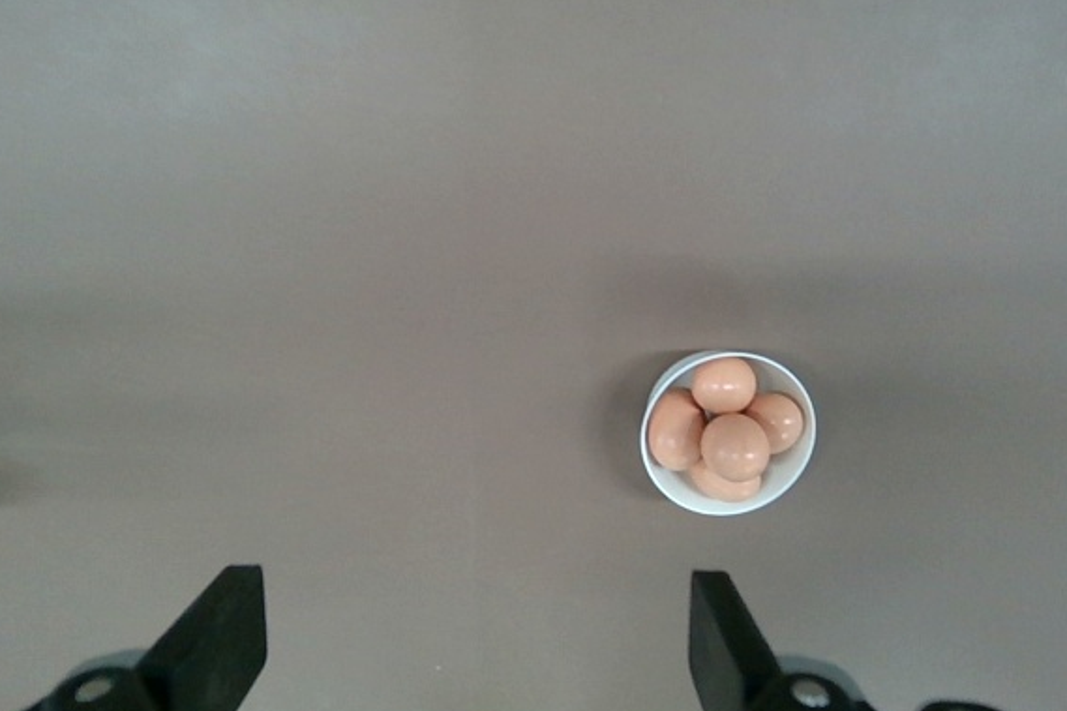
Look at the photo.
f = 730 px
Which side of the frame, left or right, holds the bowl seen at x=786, y=468? -> Right
Was the camera aimed too far right to have the orange-brown egg seen at x=734, y=439 centred? -> No
